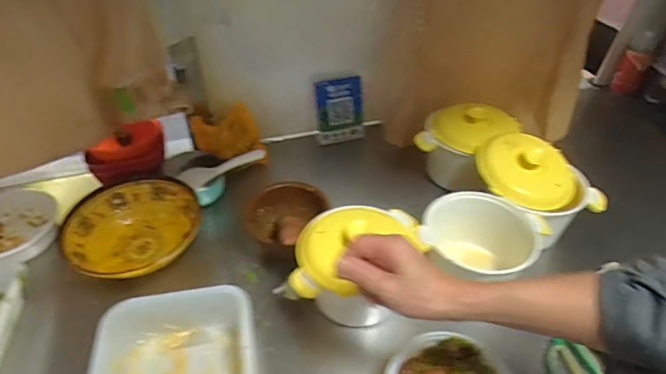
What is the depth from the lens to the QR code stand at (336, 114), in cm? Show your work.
Opposite edges: (338, 77), (338, 143)
Actual span parallel to the image plane ≈ 15.1 cm
Span in the image = 143 - 77 = 66 px
Focal length ≈ 450 px
Distance = focal length * actual span / span in the image = 450 * 15.1 / 66 = 103.0 cm
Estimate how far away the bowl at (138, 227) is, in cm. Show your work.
Opposite edges: (59, 246), (201, 212)
Actual span parallel to the image plane ≈ 25.5 cm
Span in the image = sqrt((201 - 59)^2 + (246 - 212)^2) = 146 px
Distance = focal length * actual span / span in the image = 450 * 25.5 / 146 = 78.6 cm
